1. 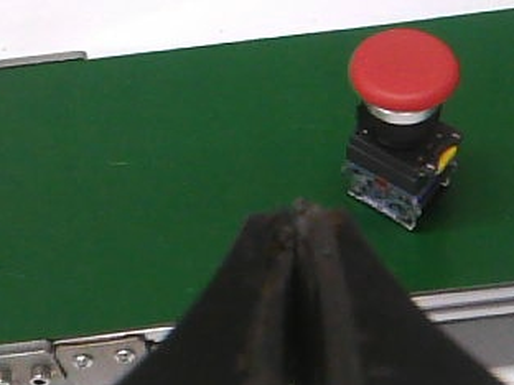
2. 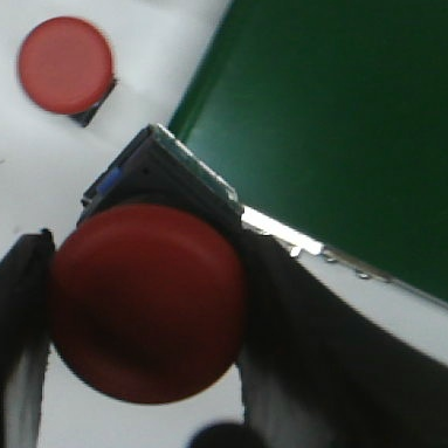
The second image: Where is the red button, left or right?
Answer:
left
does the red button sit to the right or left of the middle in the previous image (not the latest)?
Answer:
right
